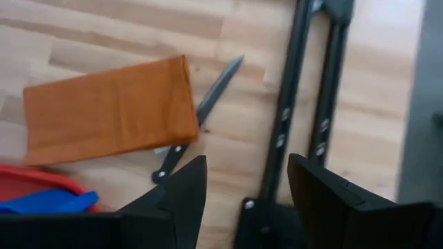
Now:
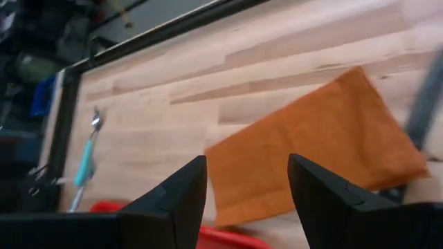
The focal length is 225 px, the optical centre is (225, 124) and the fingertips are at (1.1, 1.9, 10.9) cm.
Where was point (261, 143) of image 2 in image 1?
[91, 95]
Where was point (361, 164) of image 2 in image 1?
[162, 127]
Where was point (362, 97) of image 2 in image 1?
[177, 81]
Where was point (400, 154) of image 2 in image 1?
[186, 125]
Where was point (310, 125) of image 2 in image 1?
[137, 90]
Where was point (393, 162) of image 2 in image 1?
[180, 129]
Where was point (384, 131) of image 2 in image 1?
[183, 108]
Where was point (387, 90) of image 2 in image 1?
[196, 79]
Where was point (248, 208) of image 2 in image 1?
[64, 151]
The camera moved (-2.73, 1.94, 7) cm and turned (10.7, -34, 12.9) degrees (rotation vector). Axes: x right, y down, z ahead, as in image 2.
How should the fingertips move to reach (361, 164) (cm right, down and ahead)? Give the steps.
In image 1: (162, 127)
Lens distortion: small
Corrected for the turn = (162, 127) rotated by (-10.7, 34, -12.9) degrees = (307, 170)
Parallax in x = 307 - 361 = -54 px
Pixels from centre = 307 - 225 = 82 px
Depth = (focal length * move right - pixels from centre * move ahead) / parallax = (225 * (-2.73) - 82 * 7) / (-54) = (-614.25 - 574) / (-54) = -1188.25 / (-54) = 22.0 cm
Right of the camera ≈ 13.5 cm
Down from the camera ≈ 4.0 cm
From the fingertips = (right, down, depth) - fingertips = (13.5, 4.0, 22.0) - (1.1, 1.9, 10.9) = (12.4, 2.1, 11.1) cm
Between the fingers? no
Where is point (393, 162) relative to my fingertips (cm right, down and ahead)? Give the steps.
In image 1: (180, 129)
Lens distortion: small
Corrected for the turn = (180, 129) rotated by (-10.7, 34, -12.9) degrees = (327, 169)
Parallax in x = 327 - 393 = -66 px
Pixels from centre = 327 - 225 = 102 px
Depth = (focal length * move right - pixels from centre * move ahead) / parallax = (225 * (-2.73) - 102 * 7) / (-66) = (-614.25 - 714) / (-66) = -1328.25 / (-66) = 20.1 cm
Right of the camera ≈ 15.2 cm
Down from the camera ≈ 3.4 cm
From the fingertips = (right, down, depth) - fingertips = (15.2, 3.4, 20.1) - (1.1, 1.9, 10.9) = (14.1, 1.5, 9.2) cm
Between the fingers? no
